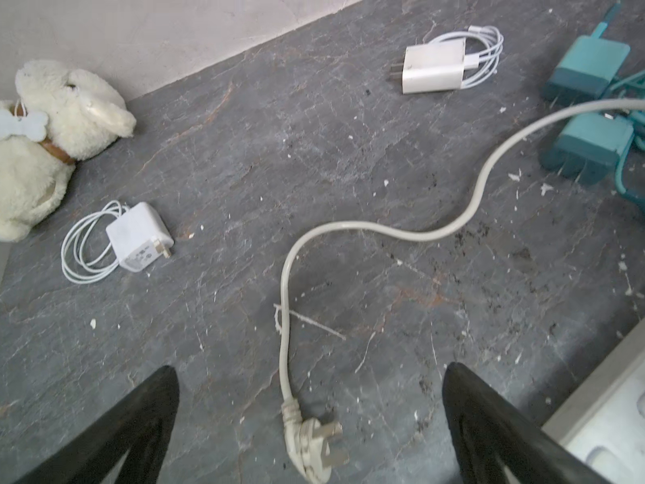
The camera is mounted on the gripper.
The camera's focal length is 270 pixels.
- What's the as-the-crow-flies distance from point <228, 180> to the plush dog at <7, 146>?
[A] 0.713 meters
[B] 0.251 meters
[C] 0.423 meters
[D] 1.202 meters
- B
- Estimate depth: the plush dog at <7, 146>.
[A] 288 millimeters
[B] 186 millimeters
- A
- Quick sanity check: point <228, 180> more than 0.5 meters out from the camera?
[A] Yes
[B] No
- B
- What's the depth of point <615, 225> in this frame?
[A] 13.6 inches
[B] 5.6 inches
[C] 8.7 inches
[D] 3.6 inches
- C
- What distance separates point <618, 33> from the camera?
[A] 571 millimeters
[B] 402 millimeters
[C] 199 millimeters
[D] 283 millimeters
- D
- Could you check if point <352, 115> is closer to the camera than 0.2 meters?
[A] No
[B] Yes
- A
